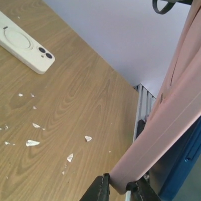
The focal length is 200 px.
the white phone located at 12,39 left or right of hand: left
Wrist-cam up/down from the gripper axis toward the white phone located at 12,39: up
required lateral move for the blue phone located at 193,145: right
